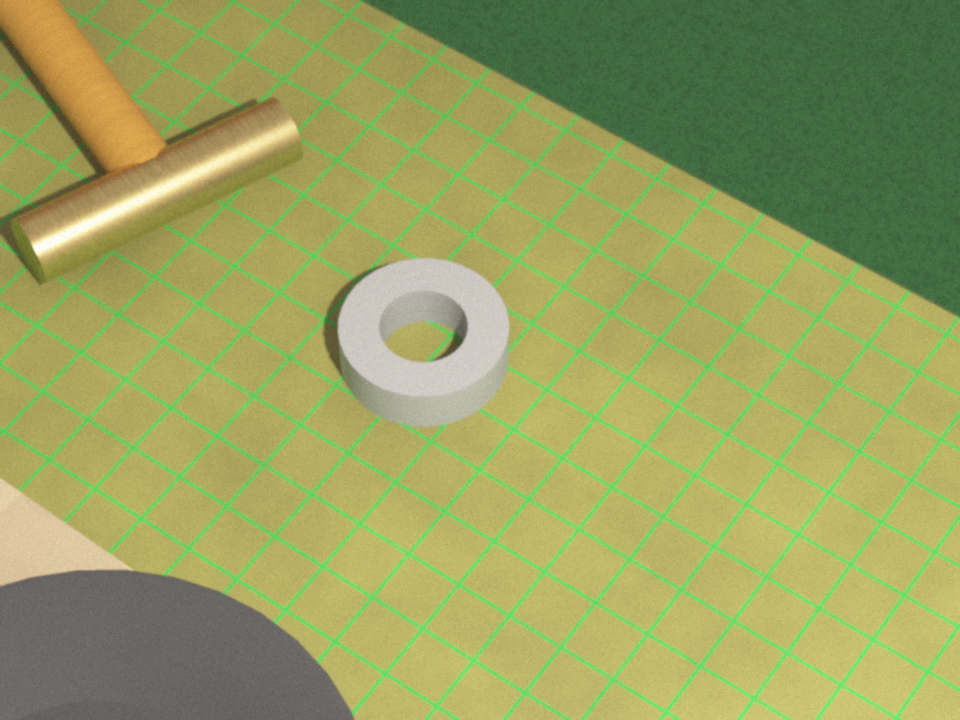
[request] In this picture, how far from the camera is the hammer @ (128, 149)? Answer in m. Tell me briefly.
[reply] The camera is 0.956 metres from the hammer @ (128, 149).
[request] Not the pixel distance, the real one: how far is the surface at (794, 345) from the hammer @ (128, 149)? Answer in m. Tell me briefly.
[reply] That's roughly 0.258 metres.
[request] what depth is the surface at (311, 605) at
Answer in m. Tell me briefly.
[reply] Roughly 0.871 metres from the viewpoint.
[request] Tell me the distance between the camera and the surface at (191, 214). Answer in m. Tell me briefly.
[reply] The camera is 0.970 metres from the surface at (191, 214).
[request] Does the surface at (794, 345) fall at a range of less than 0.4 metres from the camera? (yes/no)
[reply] No
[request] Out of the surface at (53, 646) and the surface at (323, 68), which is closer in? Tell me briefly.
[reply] It's the surface at (53, 646).
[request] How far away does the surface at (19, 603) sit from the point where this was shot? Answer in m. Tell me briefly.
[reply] 0.849 metres or so.
